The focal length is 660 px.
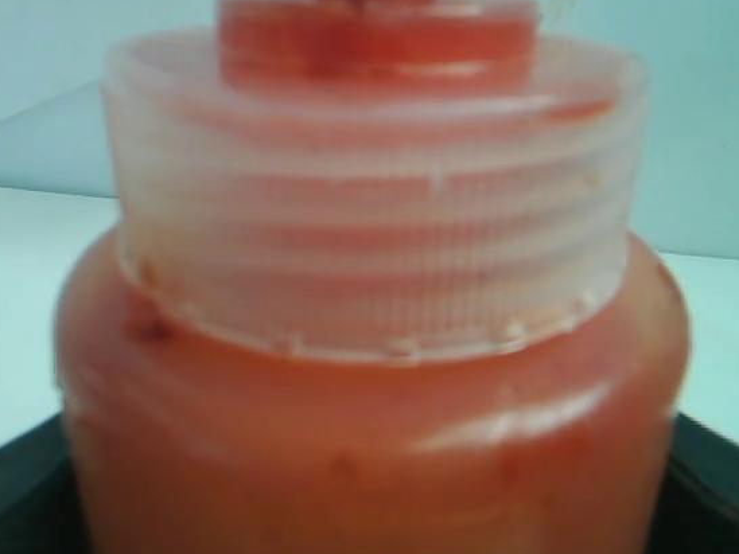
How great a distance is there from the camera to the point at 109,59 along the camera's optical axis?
1.331 ft

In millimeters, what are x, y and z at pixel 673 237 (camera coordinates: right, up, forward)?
(190, 25, 422)

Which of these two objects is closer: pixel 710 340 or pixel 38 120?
pixel 710 340

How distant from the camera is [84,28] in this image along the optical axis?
39.4 centimetres

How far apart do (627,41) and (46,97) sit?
362 millimetres

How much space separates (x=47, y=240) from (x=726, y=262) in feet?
1.387

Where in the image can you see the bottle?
(370, 389)

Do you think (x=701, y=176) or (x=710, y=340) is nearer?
(x=710, y=340)

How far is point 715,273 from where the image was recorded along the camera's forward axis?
40.9cm

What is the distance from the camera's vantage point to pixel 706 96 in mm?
377

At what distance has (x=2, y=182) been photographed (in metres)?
0.480

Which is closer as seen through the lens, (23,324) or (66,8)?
(23,324)

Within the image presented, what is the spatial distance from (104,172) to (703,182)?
39.1 cm

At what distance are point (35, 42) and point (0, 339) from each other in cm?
19.5

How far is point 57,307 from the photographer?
1.108ft

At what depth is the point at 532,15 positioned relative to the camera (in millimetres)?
374

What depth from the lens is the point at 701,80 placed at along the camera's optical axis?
0.373m

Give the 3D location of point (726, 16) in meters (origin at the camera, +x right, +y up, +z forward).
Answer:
(0.190, 0.139, 0.353)
